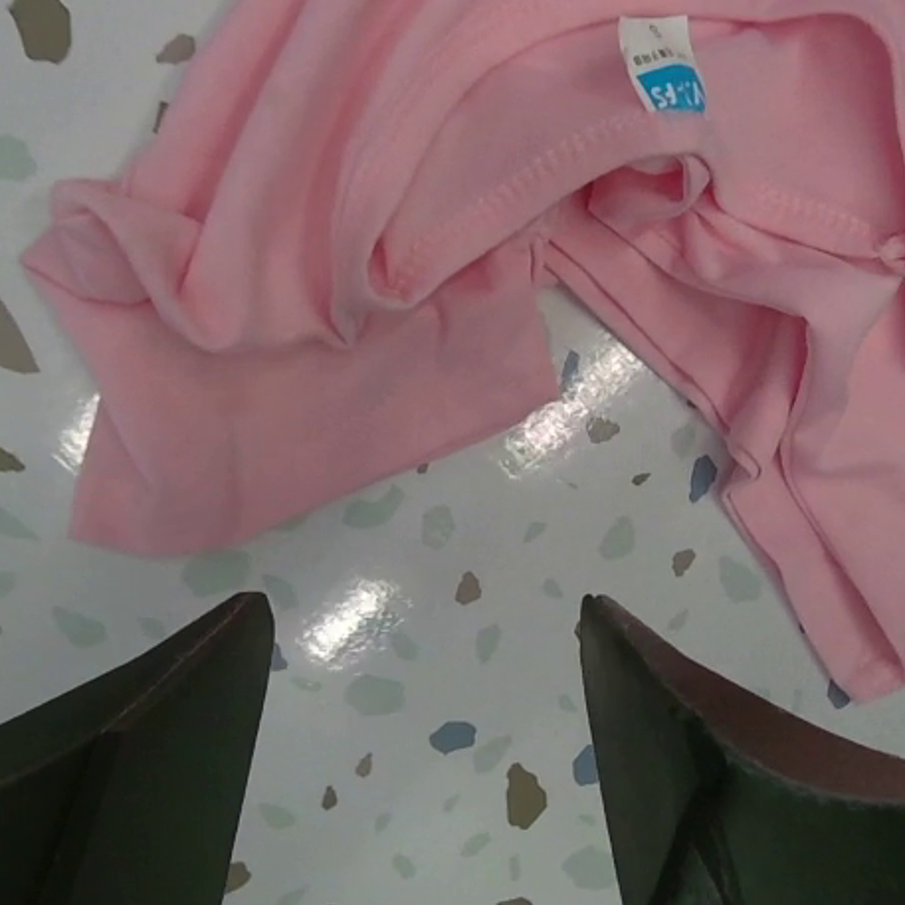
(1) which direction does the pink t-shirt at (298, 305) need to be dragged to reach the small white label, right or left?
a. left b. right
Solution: b
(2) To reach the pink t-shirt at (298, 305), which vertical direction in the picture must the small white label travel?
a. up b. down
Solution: b
